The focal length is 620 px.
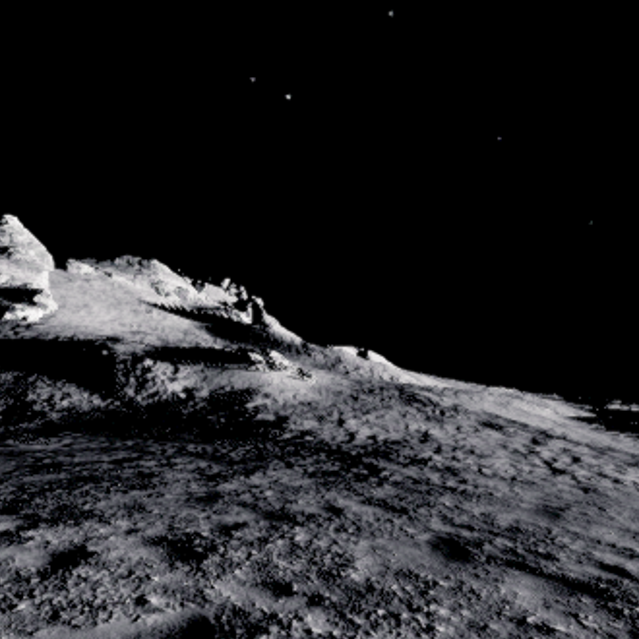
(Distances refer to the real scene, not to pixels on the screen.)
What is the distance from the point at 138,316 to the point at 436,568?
70.5 m

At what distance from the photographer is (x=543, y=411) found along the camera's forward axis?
2255 inches

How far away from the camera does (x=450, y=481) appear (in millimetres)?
13318

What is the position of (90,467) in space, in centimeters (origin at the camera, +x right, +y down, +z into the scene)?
(-428, 295, 1237)

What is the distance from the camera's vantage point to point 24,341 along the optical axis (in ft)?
160

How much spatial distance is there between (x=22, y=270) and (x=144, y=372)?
139 ft

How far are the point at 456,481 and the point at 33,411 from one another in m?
21.2

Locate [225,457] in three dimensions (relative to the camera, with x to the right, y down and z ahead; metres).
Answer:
(-2.25, 3.56, 15.59)

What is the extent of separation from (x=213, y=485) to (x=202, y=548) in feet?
14.7

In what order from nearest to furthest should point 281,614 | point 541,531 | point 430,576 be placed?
1. point 281,614
2. point 430,576
3. point 541,531

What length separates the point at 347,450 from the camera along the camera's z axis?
63.2ft

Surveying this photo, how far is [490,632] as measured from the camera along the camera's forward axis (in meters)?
4.41

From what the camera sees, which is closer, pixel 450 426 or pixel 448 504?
pixel 448 504

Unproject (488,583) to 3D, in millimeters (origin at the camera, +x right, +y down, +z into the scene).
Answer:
(1692, 2667, 5713)

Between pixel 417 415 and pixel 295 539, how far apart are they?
28.6 meters

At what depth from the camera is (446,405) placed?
42.0 metres

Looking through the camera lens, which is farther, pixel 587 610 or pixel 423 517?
pixel 423 517

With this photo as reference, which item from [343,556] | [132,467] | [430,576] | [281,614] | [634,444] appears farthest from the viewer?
[634,444]

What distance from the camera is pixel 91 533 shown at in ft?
22.4

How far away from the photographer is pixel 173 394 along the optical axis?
3462 cm

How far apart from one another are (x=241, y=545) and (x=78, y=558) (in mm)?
1608

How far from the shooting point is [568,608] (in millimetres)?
5063

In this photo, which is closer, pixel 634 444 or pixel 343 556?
pixel 343 556
